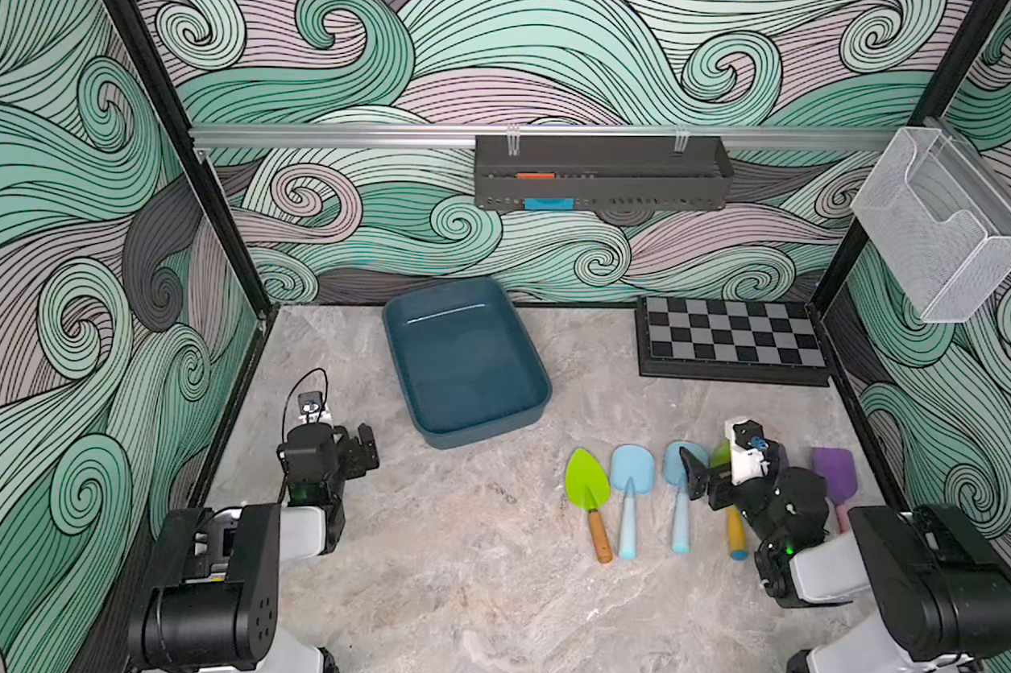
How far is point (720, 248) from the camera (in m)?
1.18
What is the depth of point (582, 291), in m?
1.25
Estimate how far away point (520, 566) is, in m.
0.88
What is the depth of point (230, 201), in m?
1.08
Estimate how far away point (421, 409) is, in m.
1.06
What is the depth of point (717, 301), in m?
1.26
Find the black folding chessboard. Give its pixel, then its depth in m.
(720, 340), 1.125 m
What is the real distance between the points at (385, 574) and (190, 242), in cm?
65.9
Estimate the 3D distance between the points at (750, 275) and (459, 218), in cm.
61.8
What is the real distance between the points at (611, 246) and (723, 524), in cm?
56.4
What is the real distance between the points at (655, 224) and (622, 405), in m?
0.36
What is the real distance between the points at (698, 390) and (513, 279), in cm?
43.0
